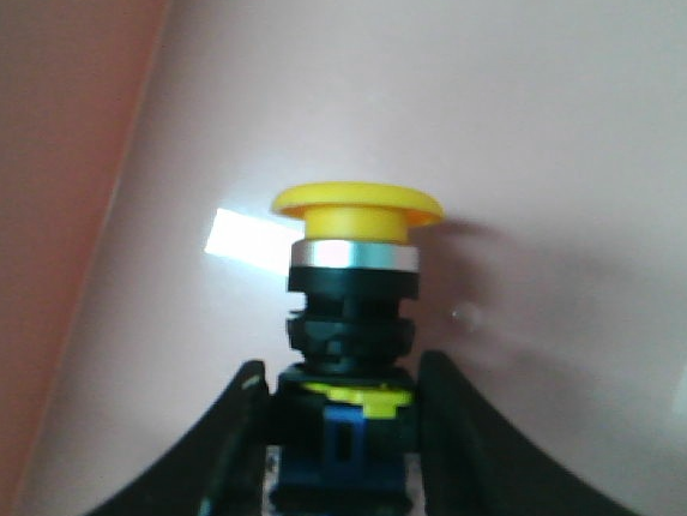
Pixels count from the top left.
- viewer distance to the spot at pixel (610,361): 17.0 centimeters
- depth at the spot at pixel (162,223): 17.6 centimeters
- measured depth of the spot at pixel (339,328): 10.6 centimeters
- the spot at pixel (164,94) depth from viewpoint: 17.5 centimeters
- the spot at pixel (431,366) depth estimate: 11.0 centimeters
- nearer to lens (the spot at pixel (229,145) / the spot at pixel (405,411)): the spot at pixel (405,411)
